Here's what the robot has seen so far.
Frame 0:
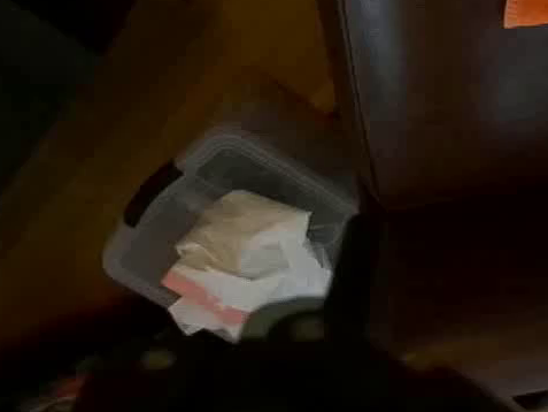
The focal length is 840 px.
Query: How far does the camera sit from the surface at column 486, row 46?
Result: 849 millimetres, roughly.
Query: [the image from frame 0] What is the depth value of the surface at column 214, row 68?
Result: 1417 millimetres or so.
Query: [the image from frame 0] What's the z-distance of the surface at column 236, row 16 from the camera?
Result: Looks like 1360 millimetres.
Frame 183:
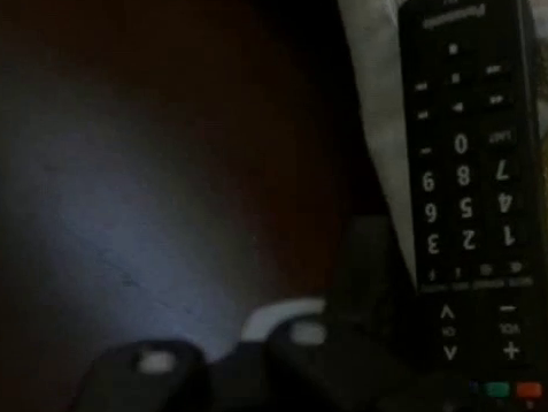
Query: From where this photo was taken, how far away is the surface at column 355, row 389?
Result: The camera is 101 millimetres from the surface at column 355, row 389.
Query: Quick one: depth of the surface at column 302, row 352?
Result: The camera is 112 millimetres from the surface at column 302, row 352.
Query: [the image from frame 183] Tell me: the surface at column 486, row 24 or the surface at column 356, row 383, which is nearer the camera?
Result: That's the surface at column 356, row 383.
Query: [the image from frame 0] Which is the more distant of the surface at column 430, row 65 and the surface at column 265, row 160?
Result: Looks like the surface at column 265, row 160.
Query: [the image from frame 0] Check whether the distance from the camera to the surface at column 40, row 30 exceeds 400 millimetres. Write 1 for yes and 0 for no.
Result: 1
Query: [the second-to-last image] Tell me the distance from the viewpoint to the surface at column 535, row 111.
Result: It's 892 millimetres away.
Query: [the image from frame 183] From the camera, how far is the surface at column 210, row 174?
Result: It's 270 millimetres away.
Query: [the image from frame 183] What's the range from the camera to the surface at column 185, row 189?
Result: Estimated at 264 millimetres.
